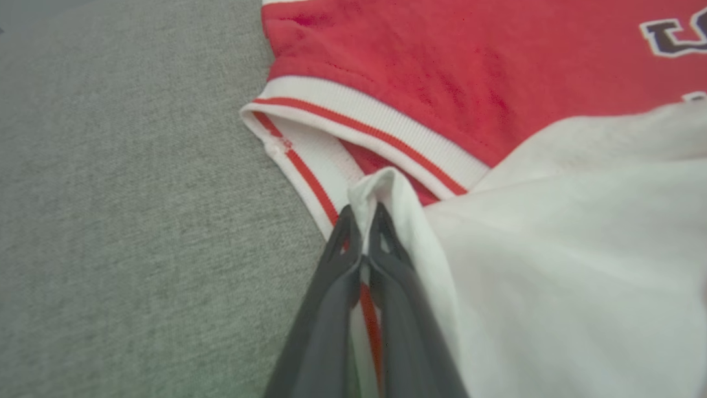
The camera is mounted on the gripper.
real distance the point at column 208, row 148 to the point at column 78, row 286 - 6cm
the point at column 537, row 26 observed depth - 13cm
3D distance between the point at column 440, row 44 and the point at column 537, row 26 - 4cm
